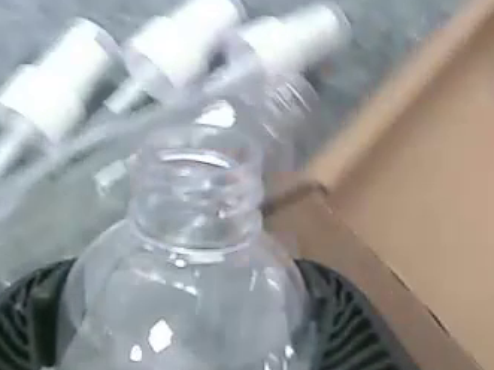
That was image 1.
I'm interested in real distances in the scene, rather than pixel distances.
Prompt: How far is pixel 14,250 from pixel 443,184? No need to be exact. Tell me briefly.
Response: About 7 in apart.

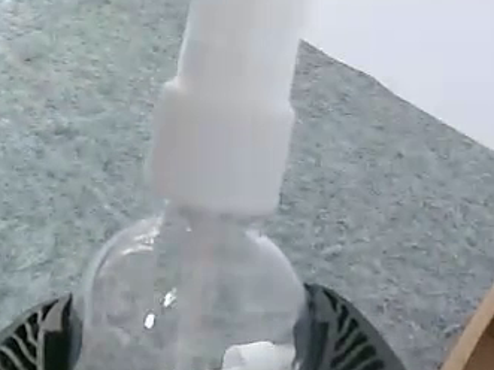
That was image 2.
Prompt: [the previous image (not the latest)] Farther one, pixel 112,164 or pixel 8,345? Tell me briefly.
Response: Probably pixel 112,164.

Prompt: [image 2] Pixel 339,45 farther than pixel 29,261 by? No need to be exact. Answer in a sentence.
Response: It's 9 in deeper.

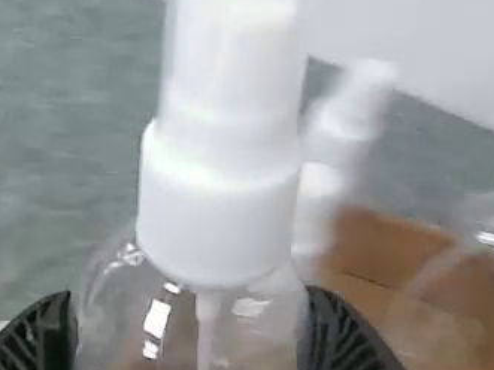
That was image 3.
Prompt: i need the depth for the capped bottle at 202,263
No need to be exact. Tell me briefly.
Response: Depth: 4 in.

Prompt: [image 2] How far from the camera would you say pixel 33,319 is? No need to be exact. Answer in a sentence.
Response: The depth is 4 in.

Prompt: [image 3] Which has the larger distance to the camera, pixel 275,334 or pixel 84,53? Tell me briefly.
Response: Farther: pixel 84,53

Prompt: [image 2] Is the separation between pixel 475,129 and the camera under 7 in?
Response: no

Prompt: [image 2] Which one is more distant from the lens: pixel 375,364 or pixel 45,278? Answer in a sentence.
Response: Pixel 45,278 is further away.

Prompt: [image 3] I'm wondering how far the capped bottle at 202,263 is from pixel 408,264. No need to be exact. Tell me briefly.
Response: 10 in or so.

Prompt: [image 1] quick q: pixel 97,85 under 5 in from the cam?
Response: no

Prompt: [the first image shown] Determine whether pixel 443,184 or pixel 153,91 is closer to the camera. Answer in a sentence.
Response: I'd say pixel 153,91.

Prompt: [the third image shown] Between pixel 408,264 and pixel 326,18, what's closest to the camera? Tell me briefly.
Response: Pixel 408,264.

